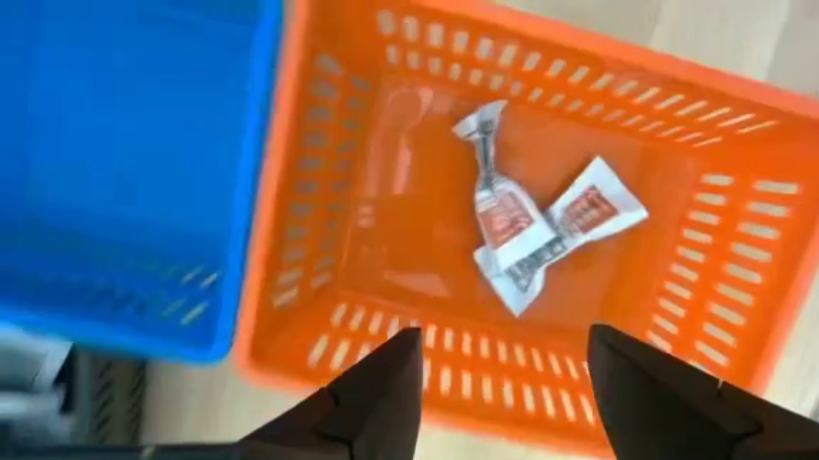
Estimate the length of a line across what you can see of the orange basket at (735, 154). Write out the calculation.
Physical size ~ 15.1 cm
Edge pixels: (265, 168), (805, 292)
Apparent size = sqrt((805 - 265)**2 + (292 - 168)**2) = 554 px
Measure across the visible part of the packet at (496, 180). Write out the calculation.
Physical size ~ 5.4 cm
Edge pixels: (472, 114), (525, 257)
Apparent size = sqrt((525 - 472)**2 + (257 - 114)**2) = 153 px
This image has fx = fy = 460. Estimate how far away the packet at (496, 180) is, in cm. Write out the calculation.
Depth = focal length * physical size / apparent size = 460 * 5.4 / 153 = 16.2 cm
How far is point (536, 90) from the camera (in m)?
0.152
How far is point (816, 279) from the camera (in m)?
0.186
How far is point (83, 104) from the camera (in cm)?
16.6
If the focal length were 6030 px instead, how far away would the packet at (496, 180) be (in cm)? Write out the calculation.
Depth = focal length * physical size / apparent size = 6030 * 5.4 / 153 = 212.8 cm
